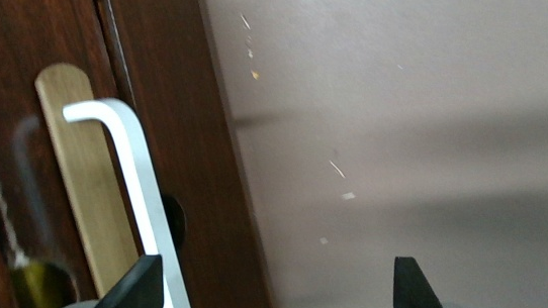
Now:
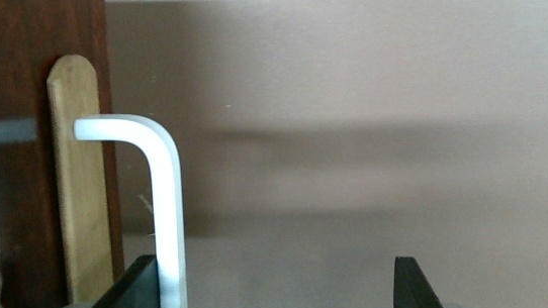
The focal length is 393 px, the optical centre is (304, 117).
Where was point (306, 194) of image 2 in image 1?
[490, 142]
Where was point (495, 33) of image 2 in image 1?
out of view
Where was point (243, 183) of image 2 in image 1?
[423, 138]
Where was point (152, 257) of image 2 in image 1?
on the gripper
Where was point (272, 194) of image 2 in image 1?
[454, 146]
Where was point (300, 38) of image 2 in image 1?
out of view
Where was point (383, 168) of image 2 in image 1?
out of view
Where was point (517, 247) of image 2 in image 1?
out of view
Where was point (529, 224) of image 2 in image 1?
out of view
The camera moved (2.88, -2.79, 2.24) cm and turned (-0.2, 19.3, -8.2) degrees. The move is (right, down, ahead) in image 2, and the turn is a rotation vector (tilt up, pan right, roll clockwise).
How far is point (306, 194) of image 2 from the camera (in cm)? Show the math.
Match in image 1: (490, 142)
Lens distortion: small
Corrected for the turn = (490, 142) rotated by (0.2, -19.3, 8.2) degrees = (341, 153)
Shift in y = 153 - 194 = -41 px
Pixels from centre = 153 - 117 = 36 px
Depth = (focal length · move down - pixels from centre · move ahead) / shift = (393 · (-2.79) - 36 · 2.24) / (-41) = (-1096.47 - 80.64) / (-41) = -1177.11 / (-41) = 28.7 cm
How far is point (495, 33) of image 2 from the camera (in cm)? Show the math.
Match in image 1: out of view, so can't triangulate
Depth ≈ 27.4 cm
